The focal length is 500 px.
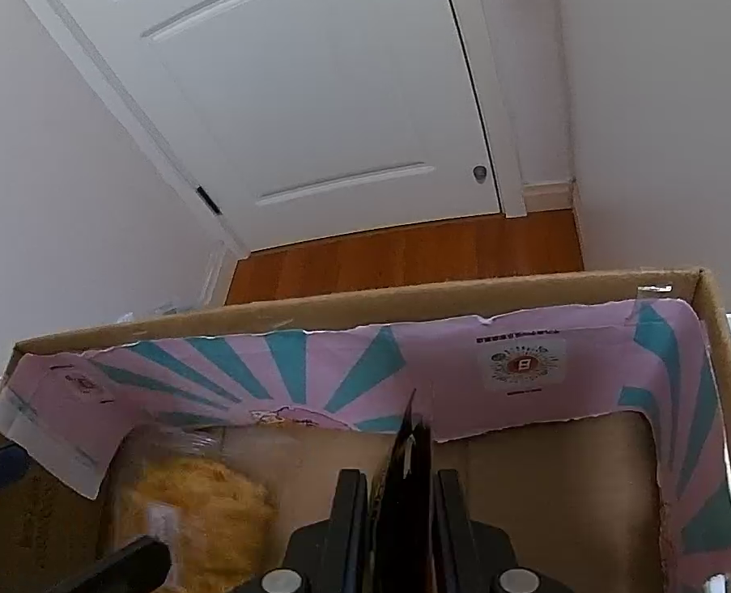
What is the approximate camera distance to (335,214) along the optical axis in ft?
4.377

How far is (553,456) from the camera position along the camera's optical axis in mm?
192

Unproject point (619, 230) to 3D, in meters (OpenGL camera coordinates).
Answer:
(0.353, 0.101, -0.630)

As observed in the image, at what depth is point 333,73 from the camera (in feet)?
3.173

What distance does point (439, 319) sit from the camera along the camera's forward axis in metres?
0.148

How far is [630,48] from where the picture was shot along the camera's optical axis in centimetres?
38.1

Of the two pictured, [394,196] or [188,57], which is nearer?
[188,57]

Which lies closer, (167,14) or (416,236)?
(167,14)

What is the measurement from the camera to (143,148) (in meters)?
1.138

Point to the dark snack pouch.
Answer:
(397, 536)

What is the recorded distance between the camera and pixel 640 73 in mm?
365

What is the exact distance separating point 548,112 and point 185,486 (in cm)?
103.2

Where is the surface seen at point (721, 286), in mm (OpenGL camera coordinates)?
(217, 13, -249)

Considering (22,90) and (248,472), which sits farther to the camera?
(22,90)

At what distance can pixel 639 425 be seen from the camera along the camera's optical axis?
0.184 meters

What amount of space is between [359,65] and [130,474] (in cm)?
91.2

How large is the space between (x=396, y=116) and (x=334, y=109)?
5.33 inches

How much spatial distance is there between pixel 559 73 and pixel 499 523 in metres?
0.967
